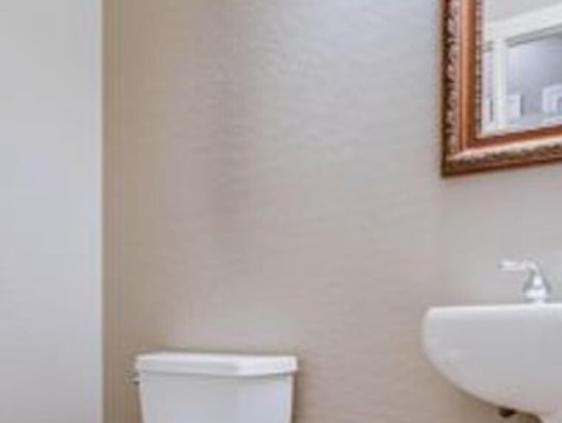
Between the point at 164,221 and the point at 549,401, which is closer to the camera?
the point at 549,401

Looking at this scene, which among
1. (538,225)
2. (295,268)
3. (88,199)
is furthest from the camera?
(88,199)

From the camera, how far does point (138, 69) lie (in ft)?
6.88

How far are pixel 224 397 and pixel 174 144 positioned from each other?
766 mm

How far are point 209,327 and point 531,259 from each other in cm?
87

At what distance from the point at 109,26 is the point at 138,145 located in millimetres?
417

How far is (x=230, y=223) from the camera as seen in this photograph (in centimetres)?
189

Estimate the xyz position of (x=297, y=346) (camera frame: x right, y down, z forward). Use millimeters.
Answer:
(39, 338, 1753)

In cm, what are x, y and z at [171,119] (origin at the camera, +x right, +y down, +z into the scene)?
(-32, -27, 202)

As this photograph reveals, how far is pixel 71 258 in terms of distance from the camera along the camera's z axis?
2.04 meters

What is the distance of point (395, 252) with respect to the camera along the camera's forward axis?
1.62 metres

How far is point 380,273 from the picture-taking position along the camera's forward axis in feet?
5.37

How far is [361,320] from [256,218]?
395 millimetres

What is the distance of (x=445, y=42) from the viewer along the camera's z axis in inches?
61.3

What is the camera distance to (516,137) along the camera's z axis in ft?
4.82

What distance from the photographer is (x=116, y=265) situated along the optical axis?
2109 mm

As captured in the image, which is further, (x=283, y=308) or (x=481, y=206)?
(x=283, y=308)

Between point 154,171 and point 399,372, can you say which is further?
point 154,171

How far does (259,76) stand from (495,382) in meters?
1.01

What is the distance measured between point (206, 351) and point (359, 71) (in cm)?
85

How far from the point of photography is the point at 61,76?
204cm

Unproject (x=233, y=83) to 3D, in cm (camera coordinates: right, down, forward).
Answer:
(-13, -35, 191)

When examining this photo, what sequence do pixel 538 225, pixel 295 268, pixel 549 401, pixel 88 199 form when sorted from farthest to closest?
pixel 88 199 > pixel 295 268 > pixel 538 225 > pixel 549 401
